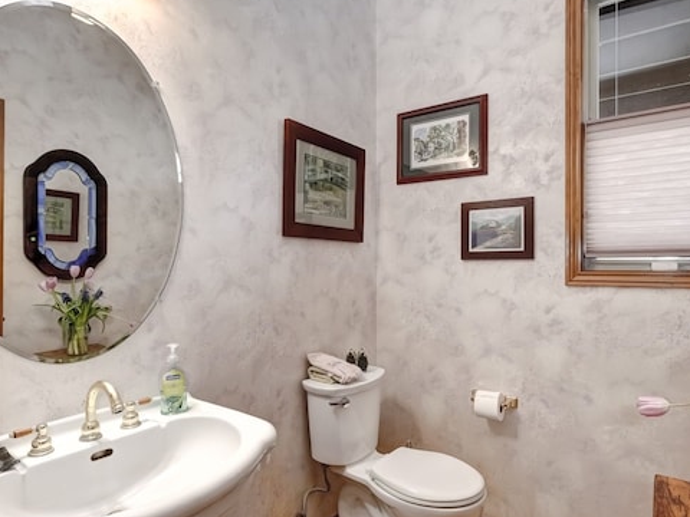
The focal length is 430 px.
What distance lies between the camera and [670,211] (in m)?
1.63

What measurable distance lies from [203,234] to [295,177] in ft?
1.64

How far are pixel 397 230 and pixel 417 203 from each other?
7.0 inches

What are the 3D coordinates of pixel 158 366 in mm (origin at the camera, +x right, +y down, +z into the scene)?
(-568, 332, 1292)

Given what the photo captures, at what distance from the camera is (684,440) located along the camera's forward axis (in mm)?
1561

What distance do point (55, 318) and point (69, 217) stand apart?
0.87 ft

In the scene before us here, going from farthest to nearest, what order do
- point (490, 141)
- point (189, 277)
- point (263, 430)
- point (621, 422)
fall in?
point (490, 141), point (621, 422), point (189, 277), point (263, 430)

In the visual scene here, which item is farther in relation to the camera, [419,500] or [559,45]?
[559,45]

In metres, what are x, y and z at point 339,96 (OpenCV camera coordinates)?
(-0.02, -0.77, 2.04)

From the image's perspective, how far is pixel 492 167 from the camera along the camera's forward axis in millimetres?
1970

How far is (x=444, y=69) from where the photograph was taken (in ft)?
6.90

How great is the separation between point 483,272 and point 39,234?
169 cm

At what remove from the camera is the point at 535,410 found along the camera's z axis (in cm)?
184

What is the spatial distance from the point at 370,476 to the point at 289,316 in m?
0.70

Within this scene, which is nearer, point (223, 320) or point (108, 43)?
point (108, 43)

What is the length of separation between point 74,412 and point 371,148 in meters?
1.75

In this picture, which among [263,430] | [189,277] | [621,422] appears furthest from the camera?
[621,422]

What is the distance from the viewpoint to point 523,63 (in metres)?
1.89

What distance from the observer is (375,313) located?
7.52ft

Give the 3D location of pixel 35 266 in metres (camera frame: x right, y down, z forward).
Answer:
(-0.77, 0.02, 1.05)

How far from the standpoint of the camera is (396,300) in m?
2.23

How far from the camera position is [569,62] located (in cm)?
178

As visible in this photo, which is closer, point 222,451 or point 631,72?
point 222,451
